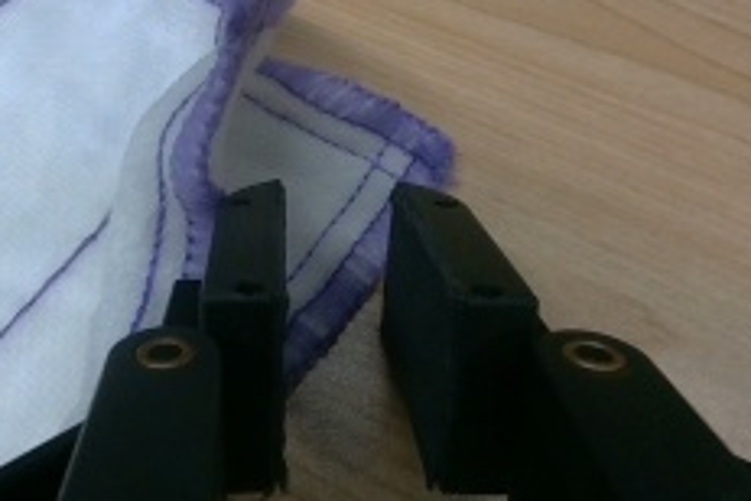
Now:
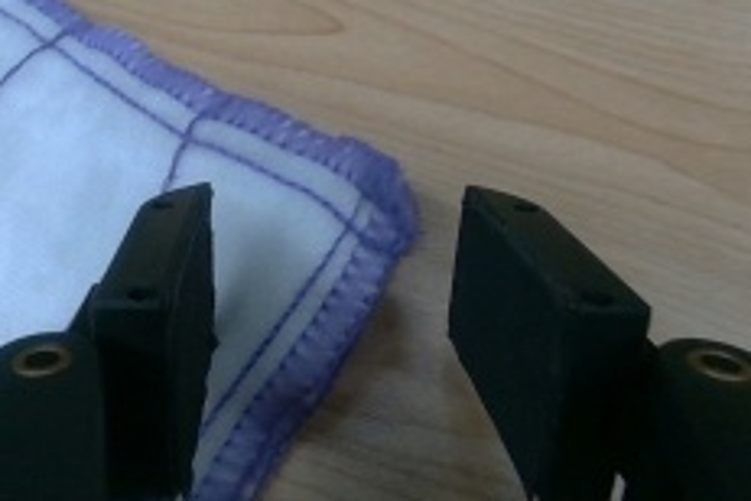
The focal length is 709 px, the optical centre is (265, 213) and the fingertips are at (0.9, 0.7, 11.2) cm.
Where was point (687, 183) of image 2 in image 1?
out of view
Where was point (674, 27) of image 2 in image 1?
out of view
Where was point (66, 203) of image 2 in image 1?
[113, 82]
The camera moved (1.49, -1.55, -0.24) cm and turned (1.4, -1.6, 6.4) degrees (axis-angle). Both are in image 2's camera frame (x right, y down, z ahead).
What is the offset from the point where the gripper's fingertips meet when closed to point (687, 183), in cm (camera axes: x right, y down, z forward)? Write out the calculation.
Same point in image 1: out of view, so can't triangulate
Depth by eye ~ 12.6 cm
Right of the camera = (x - centre x) * depth / focal length = (687 - 265) * 12.6 / 709 = 7.5 cm
Down from the camera = (y - centre y) * depth / focal length = (183 - 213) * 12.6 / 709 = -0.5 cm
Offset = (right, down, depth) - fingertips = (7.5, -0.5, 12.6) - (0.9, 0.7, 11.2) = (6.6, -1.2, 1.4) cm
Would the fingertips close on that exact spot? no
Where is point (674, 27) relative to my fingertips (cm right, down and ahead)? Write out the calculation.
Same point in image 1: out of view, so can't triangulate
Depth by eye ~ 14.4 cm
Right of the camera = (x - centre x) * depth / focal length = (674 - 265) * 14.4 / 709 = 8.3 cm
Down from the camera = (y - centre y) * depth / focal length = (27 - 213) * 14.4 / 709 = -3.8 cm
Offset = (right, down, depth) - fingertips = (8.3, -3.8, 14.4) - (0.9, 0.7, 11.2) = (7.4, -4.5, 3.2) cm
Would the fingertips close on that exact spot? no
